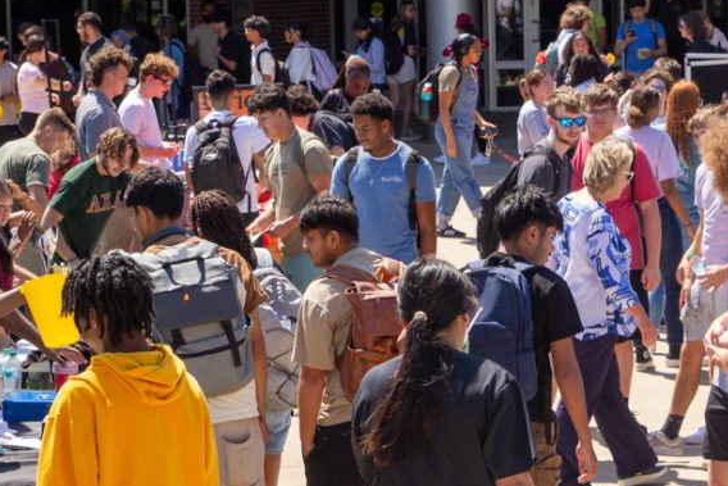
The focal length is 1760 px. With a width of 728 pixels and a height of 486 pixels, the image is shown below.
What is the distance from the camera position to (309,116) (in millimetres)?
10969

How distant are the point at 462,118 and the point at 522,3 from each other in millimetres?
12086

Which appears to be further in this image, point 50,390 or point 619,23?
point 619,23

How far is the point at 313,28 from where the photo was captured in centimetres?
3015

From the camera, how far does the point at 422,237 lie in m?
9.46

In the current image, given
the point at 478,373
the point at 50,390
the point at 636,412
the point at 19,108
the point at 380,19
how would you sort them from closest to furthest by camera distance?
the point at 478,373 < the point at 50,390 < the point at 636,412 < the point at 19,108 < the point at 380,19

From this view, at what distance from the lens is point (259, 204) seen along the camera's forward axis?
40.4 ft

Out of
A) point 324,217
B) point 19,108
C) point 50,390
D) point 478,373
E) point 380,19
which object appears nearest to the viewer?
point 478,373

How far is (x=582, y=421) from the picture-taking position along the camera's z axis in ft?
22.4

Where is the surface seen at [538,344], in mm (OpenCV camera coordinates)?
(686, 397, 6879)

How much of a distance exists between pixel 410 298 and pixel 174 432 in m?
0.76

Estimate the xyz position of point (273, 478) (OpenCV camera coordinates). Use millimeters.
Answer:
(-373, 975, 7305)

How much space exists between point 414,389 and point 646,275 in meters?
5.57

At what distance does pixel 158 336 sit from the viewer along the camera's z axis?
20.3ft

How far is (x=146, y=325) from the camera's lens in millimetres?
5014

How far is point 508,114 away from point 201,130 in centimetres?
1610

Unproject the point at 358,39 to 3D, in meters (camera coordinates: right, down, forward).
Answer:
(-0.08, -2.97, 25.76)

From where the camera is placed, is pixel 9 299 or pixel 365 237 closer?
pixel 9 299

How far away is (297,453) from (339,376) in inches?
144

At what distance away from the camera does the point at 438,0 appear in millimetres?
24160

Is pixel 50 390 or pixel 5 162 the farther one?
pixel 5 162

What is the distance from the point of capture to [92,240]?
9.30 m

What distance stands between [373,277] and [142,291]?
1.72m
